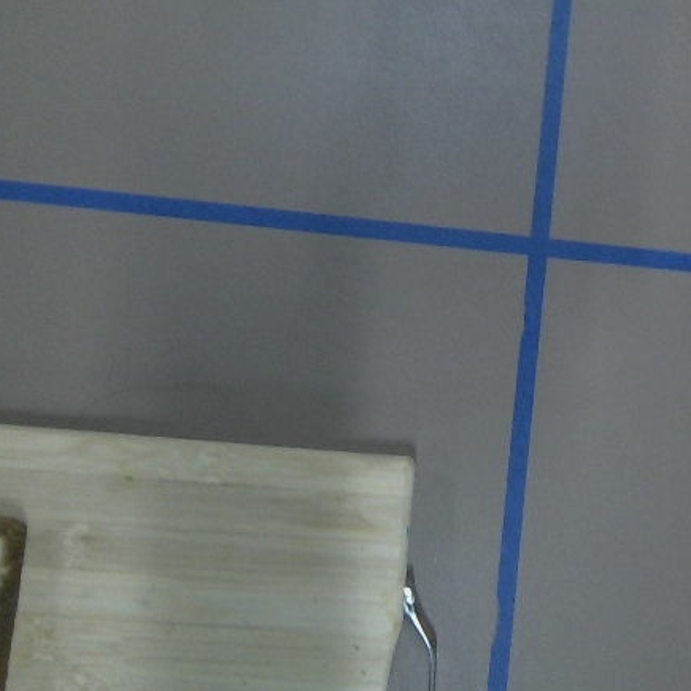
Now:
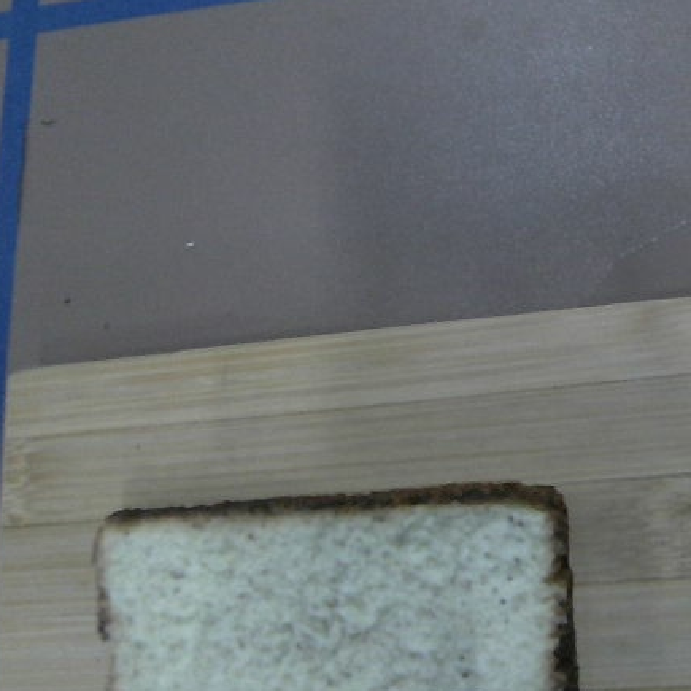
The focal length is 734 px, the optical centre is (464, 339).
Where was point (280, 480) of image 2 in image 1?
out of view
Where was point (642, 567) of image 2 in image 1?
[55, 561]
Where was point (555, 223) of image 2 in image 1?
[68, 373]
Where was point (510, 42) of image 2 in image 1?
[66, 260]
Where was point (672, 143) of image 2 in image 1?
[139, 342]
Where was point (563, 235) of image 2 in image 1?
[70, 381]
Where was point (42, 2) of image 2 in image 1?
out of view
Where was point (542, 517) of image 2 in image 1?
out of view
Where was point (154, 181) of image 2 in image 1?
out of view
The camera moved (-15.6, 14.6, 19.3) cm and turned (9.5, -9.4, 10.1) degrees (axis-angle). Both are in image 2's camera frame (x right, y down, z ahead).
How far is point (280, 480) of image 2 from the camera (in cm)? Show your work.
In image 1: out of view, so can't triangulate
Depth ≈ 18.7 cm
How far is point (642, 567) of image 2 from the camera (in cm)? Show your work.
In image 1: (55, 561)
Lens distortion: small
With the camera's turn undone = (55, 561) rotated by (-9.5, 9.4, -10.1) degrees = (232, 740)
Parallax in x = 232 - 642 = -410 px
Pixels from centre = 232 - 464 = -232 px
Depth = (focal length × move right - pixels from centre × move ahead) / parallax = (734 × (-15.6) - (-232) × 19.3) / (-410) = (-11450.4 - (-4477.6)) / (-410) = -6972.8 / (-410) = 17.0 cm
